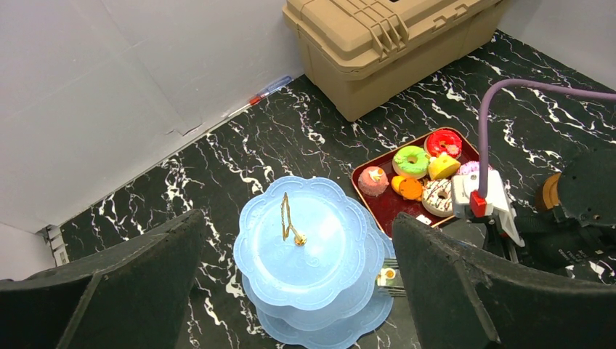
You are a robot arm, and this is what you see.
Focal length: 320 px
Is the green donut more than 3cm in width? Yes or no?
Yes
Centring the green donut horizontally in the frame: does it need to travel right or left?
left
